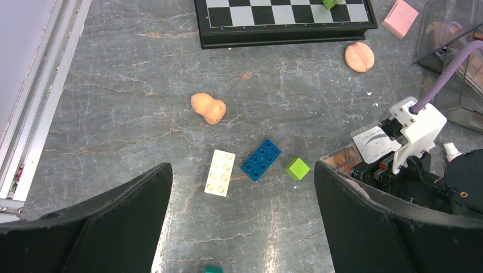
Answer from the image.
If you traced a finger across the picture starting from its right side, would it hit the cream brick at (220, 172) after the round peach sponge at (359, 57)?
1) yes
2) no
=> 1
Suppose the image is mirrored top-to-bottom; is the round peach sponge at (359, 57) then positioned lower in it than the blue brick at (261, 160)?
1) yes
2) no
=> 1
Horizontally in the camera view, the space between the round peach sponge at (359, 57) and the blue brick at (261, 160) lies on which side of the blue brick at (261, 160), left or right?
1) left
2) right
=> 2
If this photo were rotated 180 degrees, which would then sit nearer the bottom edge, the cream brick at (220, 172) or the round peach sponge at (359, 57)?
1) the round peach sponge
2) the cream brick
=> 1
